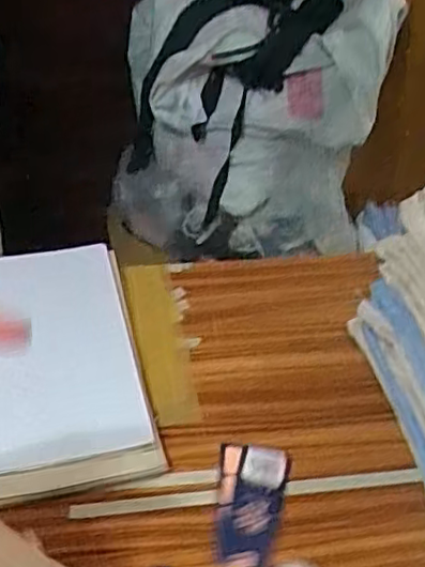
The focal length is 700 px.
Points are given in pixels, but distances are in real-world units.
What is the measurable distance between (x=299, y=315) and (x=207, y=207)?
76.3 centimetres

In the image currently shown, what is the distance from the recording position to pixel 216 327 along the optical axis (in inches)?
28.20

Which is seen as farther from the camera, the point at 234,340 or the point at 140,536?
the point at 234,340

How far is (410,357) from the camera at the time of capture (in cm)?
63.4

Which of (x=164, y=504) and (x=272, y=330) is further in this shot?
(x=272, y=330)

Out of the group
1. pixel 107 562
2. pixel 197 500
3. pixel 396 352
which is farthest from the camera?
pixel 396 352

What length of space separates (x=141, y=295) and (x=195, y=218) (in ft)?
2.584

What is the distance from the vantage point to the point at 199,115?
4.625ft

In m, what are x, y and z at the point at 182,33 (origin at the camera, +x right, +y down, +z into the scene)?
(-0.061, -0.488, 1.429)

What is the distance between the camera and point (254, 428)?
637 mm

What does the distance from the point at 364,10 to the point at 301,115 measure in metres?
0.208

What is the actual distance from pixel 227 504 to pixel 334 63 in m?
1.015

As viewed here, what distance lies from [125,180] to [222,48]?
13.94 inches

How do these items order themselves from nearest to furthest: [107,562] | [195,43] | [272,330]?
[107,562] → [272,330] → [195,43]

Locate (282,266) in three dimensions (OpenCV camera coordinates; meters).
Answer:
(0.076, -0.017, 0.784)

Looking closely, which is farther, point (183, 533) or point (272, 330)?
point (272, 330)

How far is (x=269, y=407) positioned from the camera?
659 mm

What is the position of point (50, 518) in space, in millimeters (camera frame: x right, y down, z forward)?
(-131, 191, 547)

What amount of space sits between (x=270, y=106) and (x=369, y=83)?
0.620ft

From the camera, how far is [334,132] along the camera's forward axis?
1.434 m

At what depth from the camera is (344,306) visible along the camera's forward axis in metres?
0.754

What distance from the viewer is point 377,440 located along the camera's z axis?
0.645 m

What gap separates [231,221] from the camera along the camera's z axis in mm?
1465
